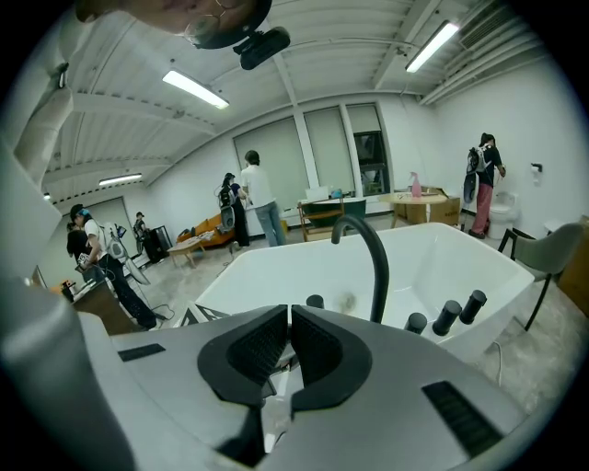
Of the surface at (x=309, y=252) and the surface at (x=212, y=121), which sits deeper in the scene? Answer in a sentence. Out of the surface at (x=309, y=252) and the surface at (x=212, y=121), the one further from the camera is the surface at (x=212, y=121).
Given the surface at (x=195, y=175) and the surface at (x=352, y=222), return the one closer to the camera. Answer in a sentence. Of the two, the surface at (x=195, y=175) and the surface at (x=352, y=222), the one nearest the camera is the surface at (x=352, y=222).
i need the depth for the surface at (x=189, y=222)
Roughly is fine. Answer in a sentence. In camera coordinates, the surface at (x=189, y=222) has a depth of 12 feet.
Depth estimate for the surface at (x=253, y=242), please. Roughly is fine. Answer in a sentence. The depth at the surface at (x=253, y=242) is 10 feet.
What is the distance between the camera and the surface at (x=340, y=113)? Roughly is fine. Answer in a sentence. Looking through the camera, the surface at (x=340, y=113) is about 8 feet away.
